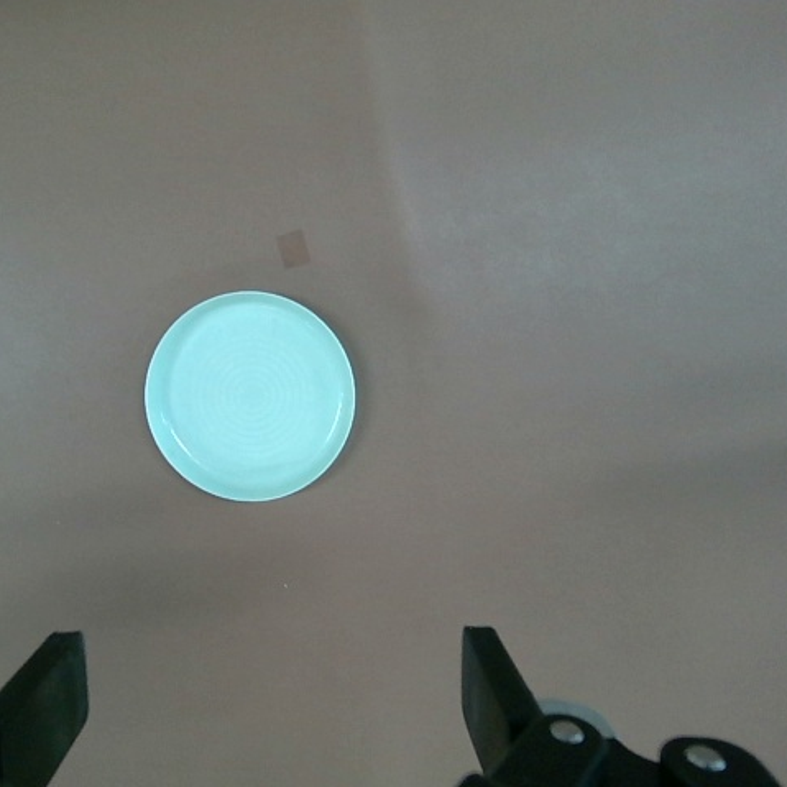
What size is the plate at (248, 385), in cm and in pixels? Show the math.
Actual size ≈ 18.8 cm
Edge pixels: (249, 291), (249, 500)
Size in the image = 500 − 291 = 209 px
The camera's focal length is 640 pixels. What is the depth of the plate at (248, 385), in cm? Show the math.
Depth = focal length × actual size / size in the image = 640 × 18.8 / 209 = 57.6 cm
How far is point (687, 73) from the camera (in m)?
0.54
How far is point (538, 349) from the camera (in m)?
0.56
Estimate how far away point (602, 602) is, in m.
0.58
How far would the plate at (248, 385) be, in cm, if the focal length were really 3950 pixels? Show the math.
Depth = focal length × actual size / size in the image = 3950 × 18.8 / 209 = 355.3 cm
